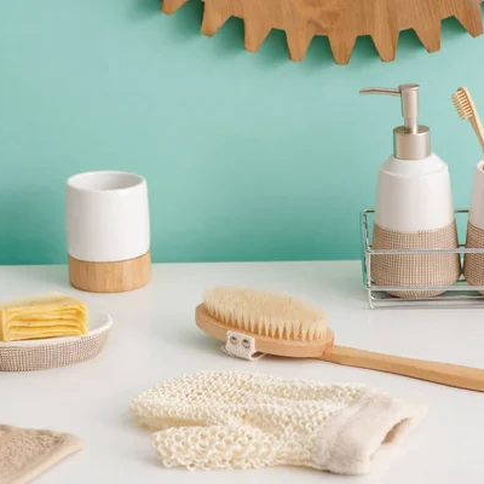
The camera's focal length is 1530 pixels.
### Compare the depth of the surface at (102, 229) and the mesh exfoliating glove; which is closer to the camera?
For the surface at (102, 229) versus the mesh exfoliating glove, closer to the camera is the mesh exfoliating glove.

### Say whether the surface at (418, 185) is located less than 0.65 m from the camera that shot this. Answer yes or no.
No.

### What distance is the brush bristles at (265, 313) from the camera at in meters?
The distance from the camera to the brush bristles at (265, 313) is 1.26 m.

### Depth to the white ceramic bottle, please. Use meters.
The camera sees the white ceramic bottle at a depth of 1.35 m.

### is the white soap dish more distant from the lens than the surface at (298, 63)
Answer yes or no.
No.

